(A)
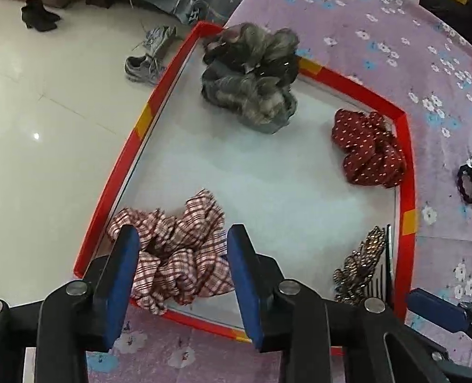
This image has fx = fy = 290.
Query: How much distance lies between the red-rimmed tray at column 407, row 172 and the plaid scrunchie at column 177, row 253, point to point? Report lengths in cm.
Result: Approximately 24.9 centimeters.
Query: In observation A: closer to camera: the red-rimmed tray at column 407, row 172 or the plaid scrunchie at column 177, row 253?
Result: The plaid scrunchie.
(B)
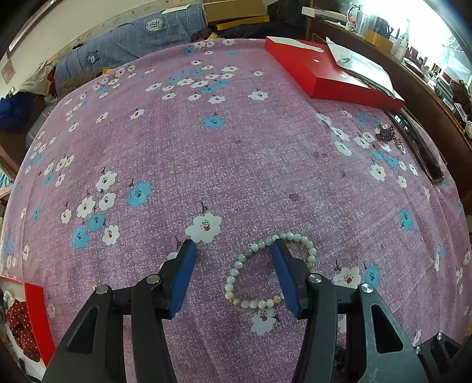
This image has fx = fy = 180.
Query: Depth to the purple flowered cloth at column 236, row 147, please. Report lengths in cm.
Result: Approximately 16.8 centimeters.
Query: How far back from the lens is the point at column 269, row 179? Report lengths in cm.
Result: Approximately 15.2 centimeters.
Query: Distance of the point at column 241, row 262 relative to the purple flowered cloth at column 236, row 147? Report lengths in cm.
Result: Approximately 10.5 centimeters.
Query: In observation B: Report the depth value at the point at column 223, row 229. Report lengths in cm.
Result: Approximately 13.3 centimeters.
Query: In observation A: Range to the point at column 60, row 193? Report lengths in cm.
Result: Approximately 93.8 centimeters.
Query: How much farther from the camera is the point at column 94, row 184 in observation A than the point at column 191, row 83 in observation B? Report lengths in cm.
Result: 75.0 centimeters.
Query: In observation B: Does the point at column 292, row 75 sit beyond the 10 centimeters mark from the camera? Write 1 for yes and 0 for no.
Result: 1
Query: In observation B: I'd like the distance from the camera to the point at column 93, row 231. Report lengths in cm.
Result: Approximately 12.9 centimeters.
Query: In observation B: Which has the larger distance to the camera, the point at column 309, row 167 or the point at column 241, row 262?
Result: The point at column 309, row 167.
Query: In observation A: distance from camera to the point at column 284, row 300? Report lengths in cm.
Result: Approximately 8.0 centimeters.
